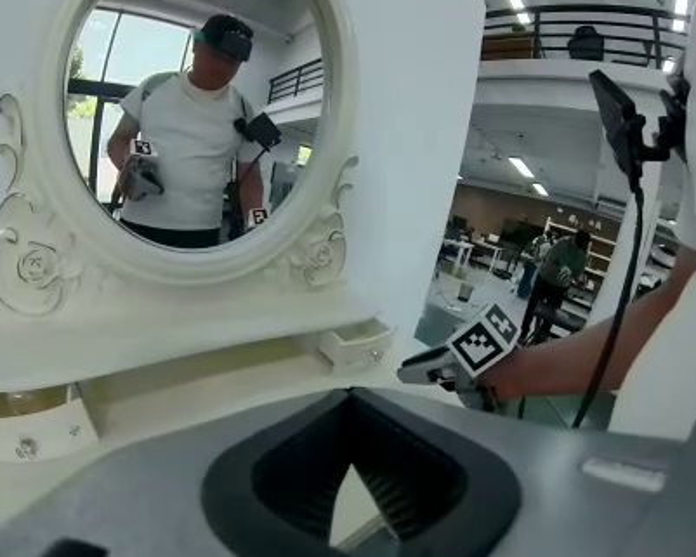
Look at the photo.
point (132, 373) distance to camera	337 mm
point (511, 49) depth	2278 mm
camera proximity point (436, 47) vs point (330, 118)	point (330, 118)
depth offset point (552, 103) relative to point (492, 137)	-1933 mm
